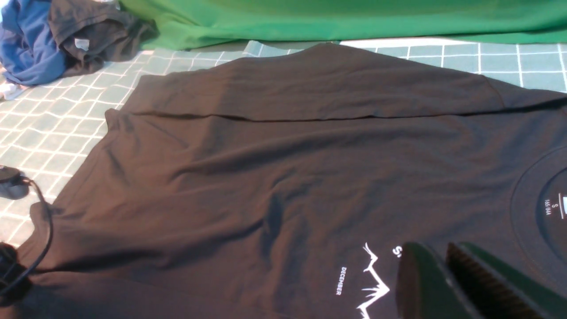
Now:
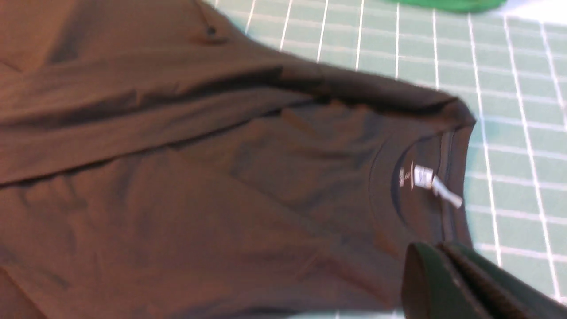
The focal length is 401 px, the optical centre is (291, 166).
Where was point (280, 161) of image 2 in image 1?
[412, 197]
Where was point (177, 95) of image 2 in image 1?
[313, 147]
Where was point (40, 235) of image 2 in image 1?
[208, 263]
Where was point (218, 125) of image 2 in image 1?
[350, 168]
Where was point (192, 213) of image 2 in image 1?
[331, 245]
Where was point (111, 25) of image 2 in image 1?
[259, 99]
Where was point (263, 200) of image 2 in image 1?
[398, 232]
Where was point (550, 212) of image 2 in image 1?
out of view
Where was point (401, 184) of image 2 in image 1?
[548, 213]
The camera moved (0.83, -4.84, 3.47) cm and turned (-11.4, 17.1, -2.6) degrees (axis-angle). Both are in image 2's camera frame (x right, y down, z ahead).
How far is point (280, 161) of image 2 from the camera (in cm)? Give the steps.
Match in image 1: (412, 197)
Lens distortion: small
Without the rotation = (412, 197) rotated by (11.4, -17.1, 2.6) degrees = (289, 119)
Disparity in y = 119 - 161 = -42 px
Pixels from centre = 119 - 166 = -47 px
Depth = (focal length * move down - pixels from centre * move ahead) / disparity = (401 * (-4.84) - (-47) * 3.47) / (-42) = (-1940.84 - (-163.09)) / (-42) = -1777.75 / (-42) = 42.3 cm
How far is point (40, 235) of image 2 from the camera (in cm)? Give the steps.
Match in image 1: (208, 263)
Lens distortion: small
Without the rotation = (208, 263) rotated by (11.4, -17.1, 2.6) degrees = (72, 180)
Disparity in y = 180 - 235 = -55 px
Pixels from centre = 180 - 166 = 14 px
Depth = (focal length * move down - pixels from centre * move ahead) / disparity = (401 * (-4.84) - 14 * 3.47) / (-55) = (-1940.84 - 48.58) / (-55) = -1989.42 / (-55) = 36.2 cm
